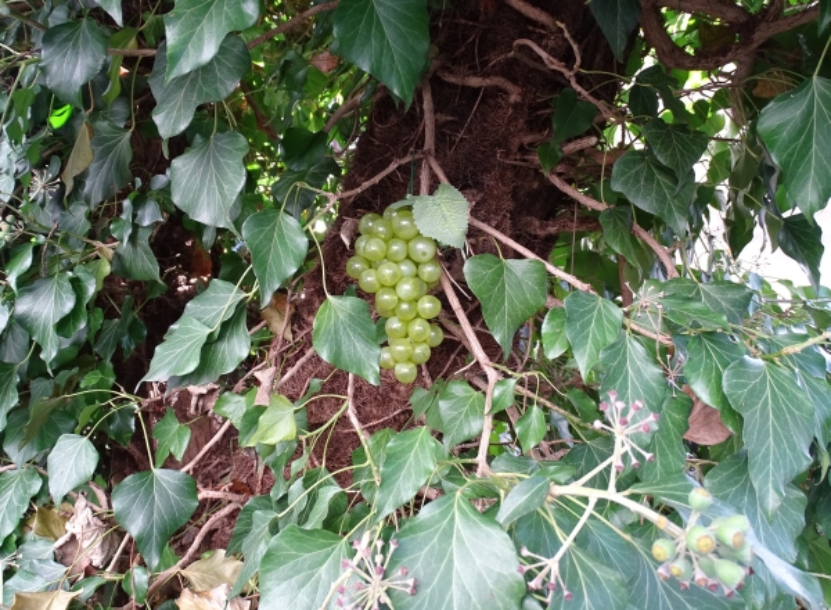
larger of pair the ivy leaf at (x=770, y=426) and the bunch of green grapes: bunch of green grapes
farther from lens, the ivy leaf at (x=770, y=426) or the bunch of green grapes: bunch of green grapes
